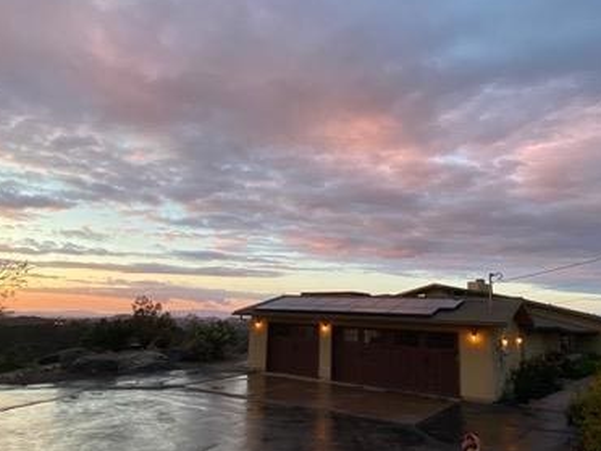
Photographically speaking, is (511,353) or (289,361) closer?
(511,353)

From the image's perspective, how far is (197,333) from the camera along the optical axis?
31.2m

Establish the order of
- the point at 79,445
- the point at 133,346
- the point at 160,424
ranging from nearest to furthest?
the point at 79,445
the point at 160,424
the point at 133,346

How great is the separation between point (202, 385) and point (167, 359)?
761cm

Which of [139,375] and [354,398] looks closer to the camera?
[354,398]

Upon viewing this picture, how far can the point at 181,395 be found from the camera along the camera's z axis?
18.8m

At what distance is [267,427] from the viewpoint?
554 inches

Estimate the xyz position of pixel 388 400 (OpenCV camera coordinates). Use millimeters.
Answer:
(3163, 6319, 19111)

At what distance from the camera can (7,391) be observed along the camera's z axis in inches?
771

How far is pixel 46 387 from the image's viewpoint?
20986mm

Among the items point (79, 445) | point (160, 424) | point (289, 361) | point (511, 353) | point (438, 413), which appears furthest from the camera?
point (289, 361)

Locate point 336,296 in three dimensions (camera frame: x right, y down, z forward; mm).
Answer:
(1881, 3751, 27735)

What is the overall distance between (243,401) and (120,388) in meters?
5.46

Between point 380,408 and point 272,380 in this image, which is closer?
point 380,408

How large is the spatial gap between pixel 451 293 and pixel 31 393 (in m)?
24.0

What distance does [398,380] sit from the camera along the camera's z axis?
2147cm

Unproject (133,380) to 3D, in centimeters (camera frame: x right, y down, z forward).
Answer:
(-716, 668, 2269)

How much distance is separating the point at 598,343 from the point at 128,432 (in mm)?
33867

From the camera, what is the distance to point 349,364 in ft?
75.7

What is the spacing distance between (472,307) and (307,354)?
792 centimetres

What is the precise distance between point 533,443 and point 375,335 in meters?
9.35

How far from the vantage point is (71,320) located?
6594 cm

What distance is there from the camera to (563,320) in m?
32.8
